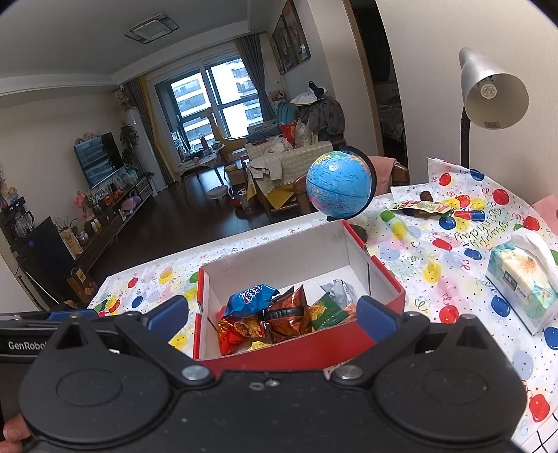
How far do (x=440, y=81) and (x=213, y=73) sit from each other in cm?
465.4

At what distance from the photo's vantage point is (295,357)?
311 mm

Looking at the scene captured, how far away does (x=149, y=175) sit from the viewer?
437.0 cm

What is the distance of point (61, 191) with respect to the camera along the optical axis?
2.40 meters

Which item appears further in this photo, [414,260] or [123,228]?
[123,228]

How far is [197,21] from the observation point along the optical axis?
8.868 feet

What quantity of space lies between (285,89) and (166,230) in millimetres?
3023

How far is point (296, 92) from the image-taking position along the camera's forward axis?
3214 millimetres

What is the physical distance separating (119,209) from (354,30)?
3675 millimetres

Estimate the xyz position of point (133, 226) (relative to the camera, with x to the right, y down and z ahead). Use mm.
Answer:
(-2058, -169, 3437)

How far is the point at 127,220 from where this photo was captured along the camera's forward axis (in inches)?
131.85

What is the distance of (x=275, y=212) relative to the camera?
7.561 ft

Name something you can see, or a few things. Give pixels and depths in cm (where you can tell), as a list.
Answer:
- blue globe (338,190): 47.6 cm
- silver desk lamp (492,92)
- loose snack wrapper (420,206): 57.1 cm
- tissue pack (523,278)

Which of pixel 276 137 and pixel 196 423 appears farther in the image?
pixel 276 137

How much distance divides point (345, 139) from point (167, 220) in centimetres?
239.5

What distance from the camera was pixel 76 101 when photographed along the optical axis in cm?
273.0

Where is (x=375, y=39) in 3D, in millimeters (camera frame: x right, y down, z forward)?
(1820, -3535, 3376)

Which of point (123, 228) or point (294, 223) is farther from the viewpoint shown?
point (123, 228)
